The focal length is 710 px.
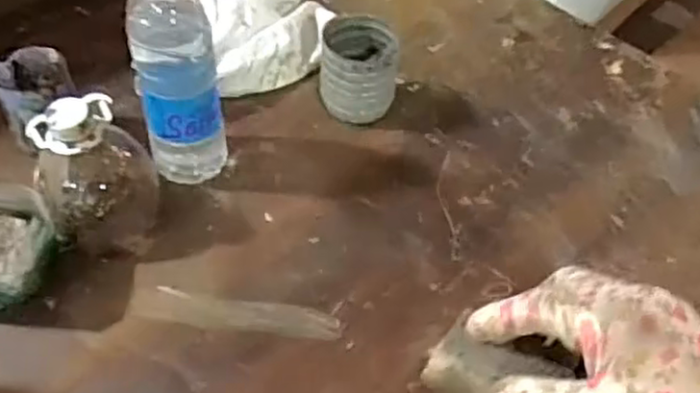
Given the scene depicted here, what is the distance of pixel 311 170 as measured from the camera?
2.083 feet

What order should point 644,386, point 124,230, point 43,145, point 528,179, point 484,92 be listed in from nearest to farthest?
point 644,386 → point 43,145 → point 124,230 → point 528,179 → point 484,92

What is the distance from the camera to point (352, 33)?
0.65 meters

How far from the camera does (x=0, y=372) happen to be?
0.49 metres

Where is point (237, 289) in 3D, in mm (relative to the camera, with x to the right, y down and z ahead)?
(-88, 73, 550)

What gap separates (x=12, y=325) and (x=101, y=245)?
8.7cm

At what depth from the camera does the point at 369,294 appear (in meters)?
0.55

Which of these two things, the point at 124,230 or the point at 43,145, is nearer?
the point at 43,145

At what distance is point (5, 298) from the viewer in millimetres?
502

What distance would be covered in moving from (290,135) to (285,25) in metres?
0.11

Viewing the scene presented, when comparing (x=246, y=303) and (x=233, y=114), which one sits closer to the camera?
(x=246, y=303)

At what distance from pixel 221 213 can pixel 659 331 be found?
38.7 centimetres

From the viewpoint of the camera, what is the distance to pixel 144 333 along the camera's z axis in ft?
1.71

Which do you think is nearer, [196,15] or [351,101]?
[196,15]

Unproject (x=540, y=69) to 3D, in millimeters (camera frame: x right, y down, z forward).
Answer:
(194, -129, 724)

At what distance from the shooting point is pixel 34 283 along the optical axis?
20.20 inches

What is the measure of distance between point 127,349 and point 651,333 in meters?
0.37

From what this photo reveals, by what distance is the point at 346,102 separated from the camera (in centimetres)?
64.4

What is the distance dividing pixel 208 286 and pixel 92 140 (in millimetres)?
140

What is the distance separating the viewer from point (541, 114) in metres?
0.69

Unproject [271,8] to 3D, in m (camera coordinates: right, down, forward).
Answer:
(-0.077, -0.183, 0.696)

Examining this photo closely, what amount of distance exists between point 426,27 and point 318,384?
1.390 ft

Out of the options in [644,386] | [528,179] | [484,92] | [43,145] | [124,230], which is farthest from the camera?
[484,92]
